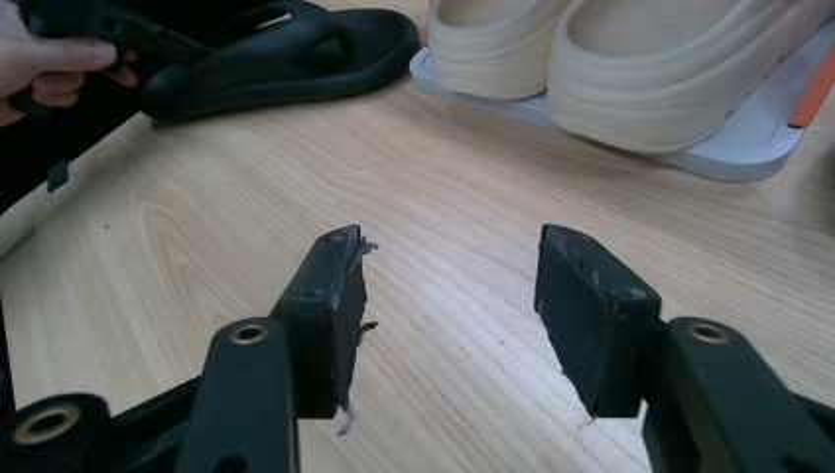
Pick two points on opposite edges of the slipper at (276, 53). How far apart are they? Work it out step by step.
Actual size ≈ 22.4 cm
Edge pixels: (163, 70), (417, 34)
Size in the image = √((417 − 163)² + (70 − 34)²) = 257 px
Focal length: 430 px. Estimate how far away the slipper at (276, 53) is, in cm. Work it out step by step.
Distance from the camera = focal length × actual size / size in the image = 430 × 22.4 / 257 = 37.5 cm
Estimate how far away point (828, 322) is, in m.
0.16
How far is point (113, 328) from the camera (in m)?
0.28
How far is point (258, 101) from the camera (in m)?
0.37
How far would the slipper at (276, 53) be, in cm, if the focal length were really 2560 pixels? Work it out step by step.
Distance from the camera = focal length × actual size / size in the image = 2560 × 22.4 / 257 = 223.1 cm
